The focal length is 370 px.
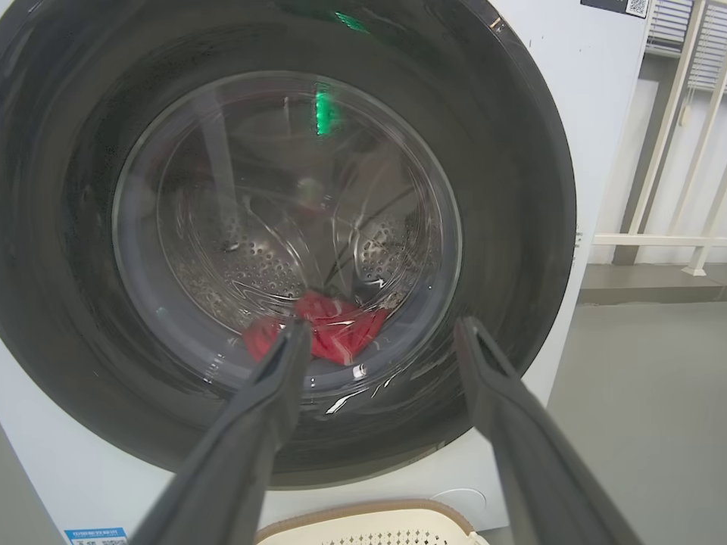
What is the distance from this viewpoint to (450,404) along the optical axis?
1.222 ft

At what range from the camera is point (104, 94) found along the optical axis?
0.259m

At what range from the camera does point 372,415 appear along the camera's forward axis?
0.388 m

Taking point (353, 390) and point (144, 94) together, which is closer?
point (144, 94)

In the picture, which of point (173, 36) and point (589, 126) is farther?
point (589, 126)

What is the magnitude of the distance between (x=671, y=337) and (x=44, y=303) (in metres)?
1.432

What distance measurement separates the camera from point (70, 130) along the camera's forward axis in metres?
0.264

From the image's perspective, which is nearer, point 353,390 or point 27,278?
point 27,278

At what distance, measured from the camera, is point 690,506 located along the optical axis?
0.571 m

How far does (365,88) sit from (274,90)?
7.2cm

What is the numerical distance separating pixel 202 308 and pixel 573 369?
0.919 meters

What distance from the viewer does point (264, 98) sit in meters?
0.300

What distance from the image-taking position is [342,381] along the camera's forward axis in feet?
1.360

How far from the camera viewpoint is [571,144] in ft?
1.046

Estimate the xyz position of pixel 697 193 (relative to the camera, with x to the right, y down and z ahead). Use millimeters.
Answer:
(1333, -315, 1333)

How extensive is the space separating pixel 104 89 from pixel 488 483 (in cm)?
57.8

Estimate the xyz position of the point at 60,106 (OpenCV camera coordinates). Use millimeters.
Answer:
(-203, -112, 253)

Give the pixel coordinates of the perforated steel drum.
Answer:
(251, 256)
